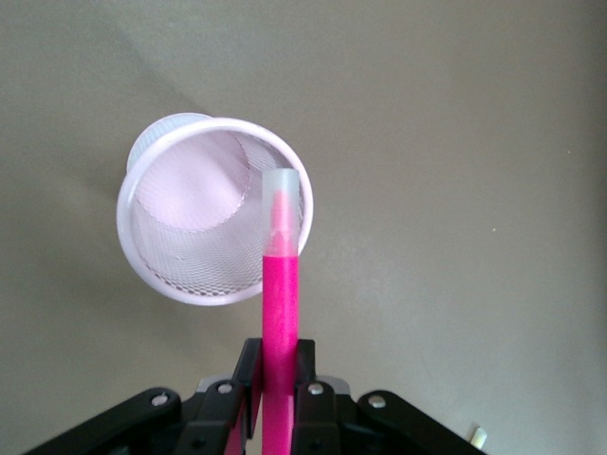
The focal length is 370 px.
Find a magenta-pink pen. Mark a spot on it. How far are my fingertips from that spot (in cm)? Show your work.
Where the fingertips would meet: at (281, 362), depth ≈ 16.4 cm
Magenta-pink pen: at (281, 182), depth ≈ 15.4 cm
Ahead = object depth - fingertip depth = 15.4 - 16.4 = -1.0 cm
Right of the fingertips ≈ 0.0 cm
Down from the fingertips ≈ -7.9 cm
Distance = sqrt(ahead^2 + right^2 + down^2) = sqrt((-1.0)^2 + 0.0^2 + (-7.9)^2) = 8.0 cm
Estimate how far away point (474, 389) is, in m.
0.513
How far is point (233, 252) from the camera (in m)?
0.230
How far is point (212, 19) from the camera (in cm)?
22.7
